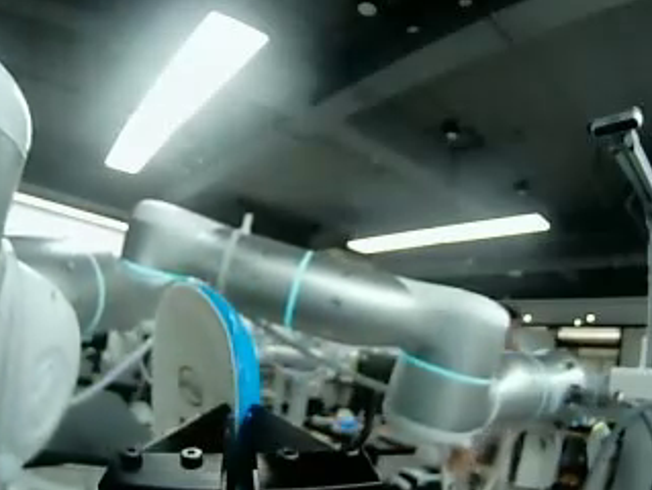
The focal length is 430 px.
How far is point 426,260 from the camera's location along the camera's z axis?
5110 mm

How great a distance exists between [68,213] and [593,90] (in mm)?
4960

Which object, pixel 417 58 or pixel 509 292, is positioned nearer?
pixel 417 58

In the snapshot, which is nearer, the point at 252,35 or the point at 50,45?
the point at 252,35

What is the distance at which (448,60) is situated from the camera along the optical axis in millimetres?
2013

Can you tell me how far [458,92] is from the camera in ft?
8.409

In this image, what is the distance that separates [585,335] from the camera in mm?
4553

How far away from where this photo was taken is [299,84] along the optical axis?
2.698 metres

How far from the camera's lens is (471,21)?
1.739m

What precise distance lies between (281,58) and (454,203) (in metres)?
2.226

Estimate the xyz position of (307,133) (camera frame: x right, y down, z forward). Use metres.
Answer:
(-0.114, -0.791, 3.016)

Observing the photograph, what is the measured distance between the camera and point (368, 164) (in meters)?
3.534

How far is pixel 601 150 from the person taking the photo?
9.066 ft

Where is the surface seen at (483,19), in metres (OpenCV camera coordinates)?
(0.761, -1.006, 1.687)

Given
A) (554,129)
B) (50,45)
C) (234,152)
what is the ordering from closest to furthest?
(50,45), (554,129), (234,152)

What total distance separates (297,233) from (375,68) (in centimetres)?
285.8

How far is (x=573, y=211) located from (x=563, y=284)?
1.408 metres

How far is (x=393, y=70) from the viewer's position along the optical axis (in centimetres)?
217.5

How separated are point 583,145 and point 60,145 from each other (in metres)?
4.561

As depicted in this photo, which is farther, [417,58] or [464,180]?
[464,180]

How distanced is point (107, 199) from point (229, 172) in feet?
5.488

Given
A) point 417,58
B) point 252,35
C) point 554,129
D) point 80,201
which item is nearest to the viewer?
point 252,35

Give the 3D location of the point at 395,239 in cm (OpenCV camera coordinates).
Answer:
(72.3, -5.4, 443.9)
